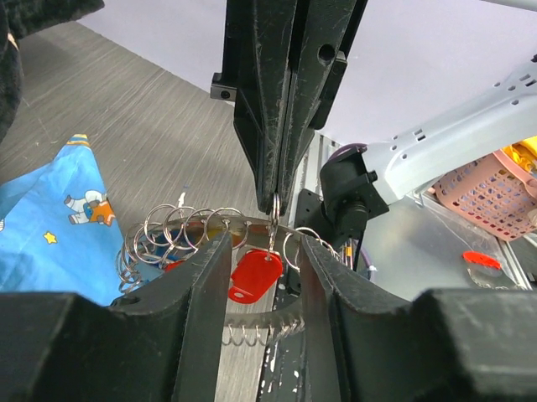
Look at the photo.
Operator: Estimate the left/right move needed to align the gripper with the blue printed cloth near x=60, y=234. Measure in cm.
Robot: left: 19.5 centimetres
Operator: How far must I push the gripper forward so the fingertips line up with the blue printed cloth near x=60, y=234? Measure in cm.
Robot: 9.0 centimetres
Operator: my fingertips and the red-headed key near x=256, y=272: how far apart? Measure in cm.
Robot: 3.1 centimetres
